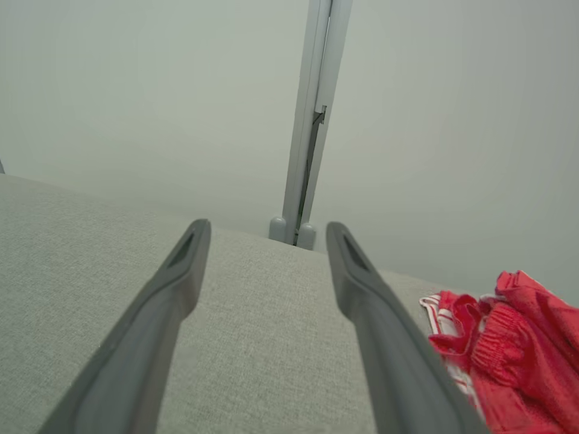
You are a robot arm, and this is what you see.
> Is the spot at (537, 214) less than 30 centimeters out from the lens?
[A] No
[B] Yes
[A]
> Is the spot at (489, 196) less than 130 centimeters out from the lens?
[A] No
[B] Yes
[B]
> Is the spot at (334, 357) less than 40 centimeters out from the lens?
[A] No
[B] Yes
[B]
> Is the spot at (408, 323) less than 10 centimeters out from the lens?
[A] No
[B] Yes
[B]
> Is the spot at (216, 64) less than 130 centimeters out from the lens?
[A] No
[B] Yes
[B]
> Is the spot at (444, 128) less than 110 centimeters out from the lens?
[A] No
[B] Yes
[B]
